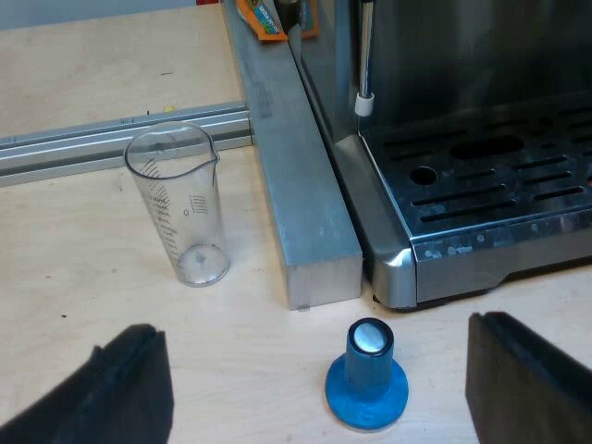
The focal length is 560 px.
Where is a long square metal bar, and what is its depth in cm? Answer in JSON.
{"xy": [296, 176], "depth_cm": 40.6}
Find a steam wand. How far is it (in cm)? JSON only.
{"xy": [364, 66], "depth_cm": 38.0}
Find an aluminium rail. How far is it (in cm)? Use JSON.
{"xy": [92, 142], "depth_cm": 47.9}
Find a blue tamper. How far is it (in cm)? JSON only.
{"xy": [367, 379], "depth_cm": 30.8}
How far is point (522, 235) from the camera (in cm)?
36.0
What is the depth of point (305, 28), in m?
0.501
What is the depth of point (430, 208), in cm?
37.2
